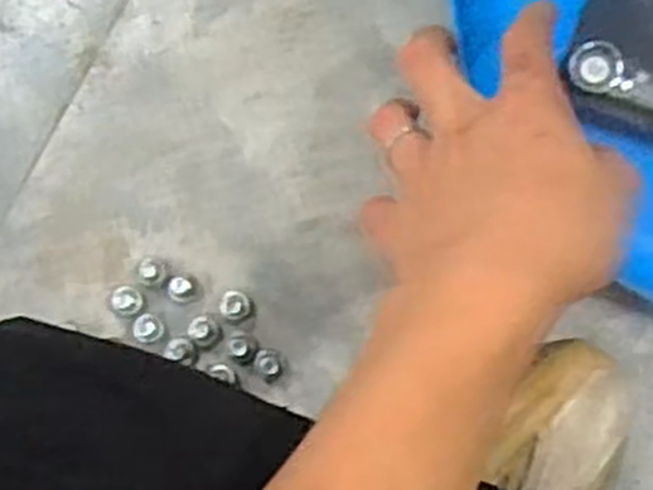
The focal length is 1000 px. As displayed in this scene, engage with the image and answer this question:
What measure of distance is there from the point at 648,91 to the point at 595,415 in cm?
14.0

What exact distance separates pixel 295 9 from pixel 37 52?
0.121 m

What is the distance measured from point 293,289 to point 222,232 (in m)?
0.041

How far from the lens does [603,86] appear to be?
17.01 inches

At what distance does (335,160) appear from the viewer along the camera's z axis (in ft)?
1.515

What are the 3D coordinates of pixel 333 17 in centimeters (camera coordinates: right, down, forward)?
(0.2, -10.2, 46.8)

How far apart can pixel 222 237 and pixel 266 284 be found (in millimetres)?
29

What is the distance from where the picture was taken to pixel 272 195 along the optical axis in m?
0.458

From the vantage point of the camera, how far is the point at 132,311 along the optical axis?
0.447 meters

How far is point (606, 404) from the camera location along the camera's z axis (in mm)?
368

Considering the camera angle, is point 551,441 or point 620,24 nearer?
point 551,441

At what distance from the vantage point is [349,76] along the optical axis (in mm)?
467

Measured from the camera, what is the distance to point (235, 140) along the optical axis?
46.1 cm

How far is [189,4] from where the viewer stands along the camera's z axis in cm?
46.7

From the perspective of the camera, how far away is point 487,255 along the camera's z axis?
0.293 m

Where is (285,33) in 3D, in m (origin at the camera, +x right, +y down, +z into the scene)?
(-0.020, -0.095, 0.467)

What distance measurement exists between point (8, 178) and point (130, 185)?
0.058m

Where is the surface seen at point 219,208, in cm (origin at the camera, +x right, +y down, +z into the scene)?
(-4.9, -1.6, 45.8)

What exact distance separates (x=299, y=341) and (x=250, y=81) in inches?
4.76
